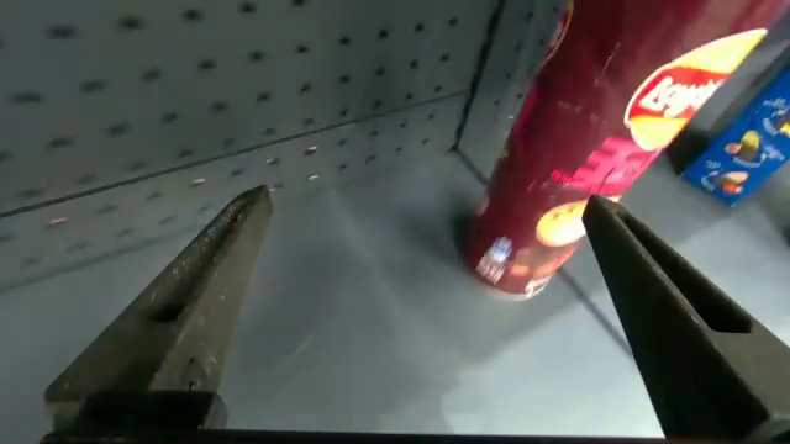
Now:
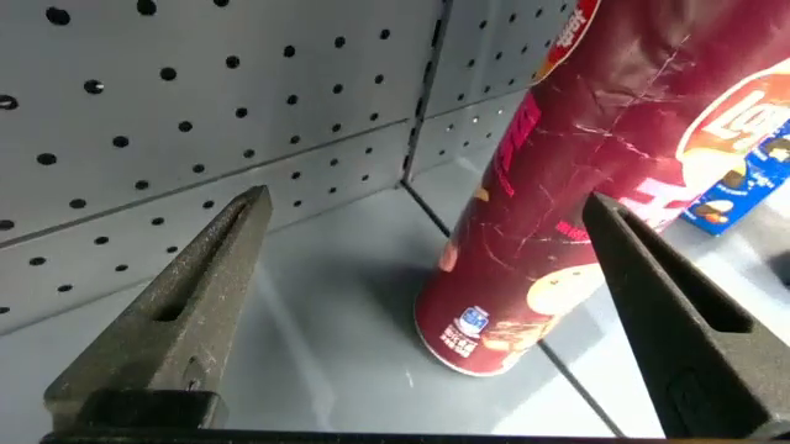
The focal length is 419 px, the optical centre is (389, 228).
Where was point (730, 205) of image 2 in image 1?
[745, 176]
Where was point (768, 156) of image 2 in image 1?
[779, 131]
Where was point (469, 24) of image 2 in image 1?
[518, 15]
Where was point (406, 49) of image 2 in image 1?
[466, 36]
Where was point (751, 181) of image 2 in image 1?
[763, 154]
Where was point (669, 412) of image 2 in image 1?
on the gripper
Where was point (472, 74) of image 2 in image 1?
[518, 57]
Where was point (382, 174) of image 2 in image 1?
[438, 141]
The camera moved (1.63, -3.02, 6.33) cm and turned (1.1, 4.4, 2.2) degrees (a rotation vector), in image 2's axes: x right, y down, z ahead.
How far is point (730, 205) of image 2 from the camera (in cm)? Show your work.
In image 1: (745, 176)
Lens distortion: small
Corrected for the turn = (745, 176) rotated by (-1.1, -4.4, -2.2) degrees = (690, 175)
Parallax in x = 690 - 730 = -40 px
Pixels from centre = 690 - 389 = 301 px
Depth = (focal length · move right - pixels from centre · move ahead) / parallax = (419 · 1.63 - 301 · 6.33) / (-40) = (682.97 - 1905.33) / (-40) = -1222.36 / (-40) = 30.6 cm
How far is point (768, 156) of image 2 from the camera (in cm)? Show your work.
In image 1: (779, 131)
Lens distortion: small
Corrected for the turn = (779, 131) rotated by (-1.1, -4.4, -2.2) degrees = (718, 132)
Parallax in x = 718 - 768 = -50 px
Pixels from centre = 718 - 389 = 329 px
Depth = (focal length · move right - pixels from centre · move ahead) / parallax = (419 · 1.63 - 329 · 6.33) / (-50) = (682.97 - 2082.57) / (-50) = -1399.6 / (-50) = 28.0 cm
